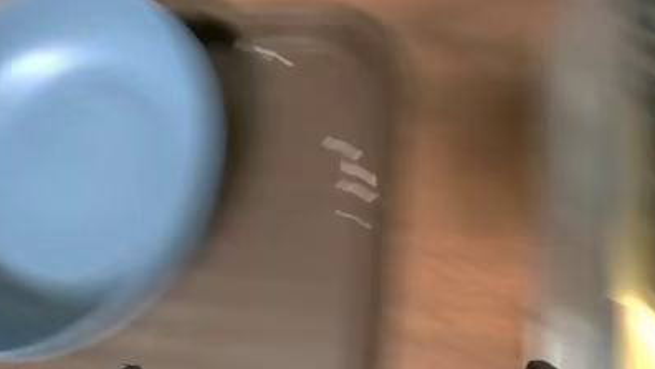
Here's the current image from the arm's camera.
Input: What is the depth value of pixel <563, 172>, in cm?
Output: 26.8 centimeters
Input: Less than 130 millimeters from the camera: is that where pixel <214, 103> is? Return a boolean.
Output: False
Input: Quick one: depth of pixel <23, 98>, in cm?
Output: 32.5 centimeters
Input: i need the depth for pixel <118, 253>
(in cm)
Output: 29.6 centimeters
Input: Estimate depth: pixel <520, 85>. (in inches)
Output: 11.3 inches
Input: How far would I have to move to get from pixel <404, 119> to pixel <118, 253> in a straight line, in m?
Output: 0.174 meters
